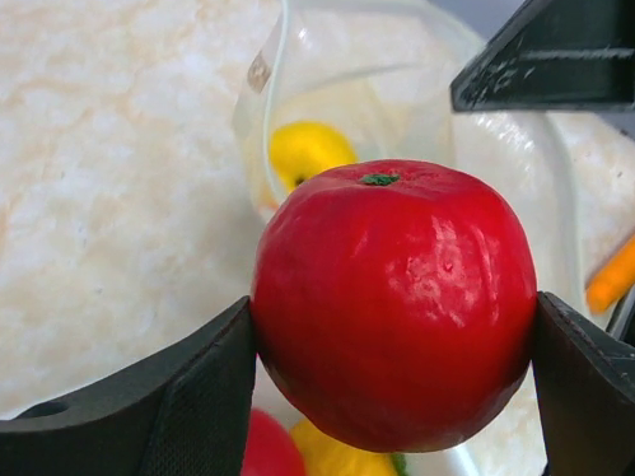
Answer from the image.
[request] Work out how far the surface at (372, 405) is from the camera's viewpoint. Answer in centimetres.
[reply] 12.0
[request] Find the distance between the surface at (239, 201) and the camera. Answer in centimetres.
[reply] 50.1
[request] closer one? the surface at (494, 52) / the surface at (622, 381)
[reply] surface at (622, 381)
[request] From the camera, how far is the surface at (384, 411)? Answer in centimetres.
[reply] 12.0
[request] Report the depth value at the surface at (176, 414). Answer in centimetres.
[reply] 9.2
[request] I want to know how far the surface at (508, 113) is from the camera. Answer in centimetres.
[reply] 26.1
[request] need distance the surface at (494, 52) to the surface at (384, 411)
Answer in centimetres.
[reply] 17.2
